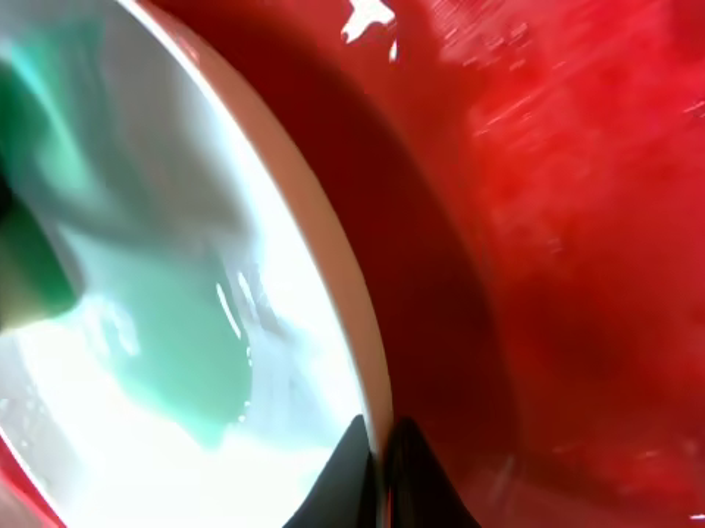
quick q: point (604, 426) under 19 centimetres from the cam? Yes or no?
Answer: yes
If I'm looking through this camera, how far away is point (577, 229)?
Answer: 7.0 centimetres
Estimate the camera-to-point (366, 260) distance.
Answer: 9.3 centimetres
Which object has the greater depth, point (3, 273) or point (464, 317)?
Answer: point (3, 273)
